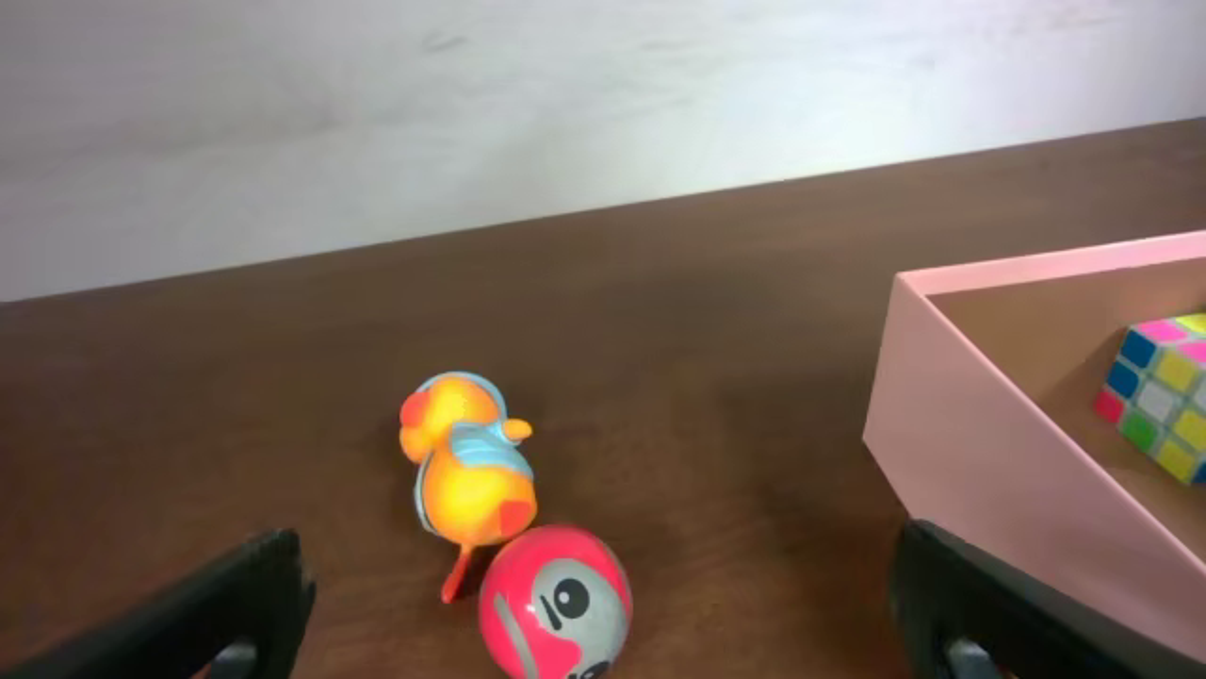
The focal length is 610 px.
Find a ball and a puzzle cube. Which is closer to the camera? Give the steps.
Ball: at (554, 602), depth: about 21.3 cm
Puzzle cube: at (1154, 395), depth: about 28.6 cm
Comparison: 21.3 < 28.6
Closer: ball
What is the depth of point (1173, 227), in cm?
47.8
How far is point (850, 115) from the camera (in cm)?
61.7
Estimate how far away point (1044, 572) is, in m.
0.195
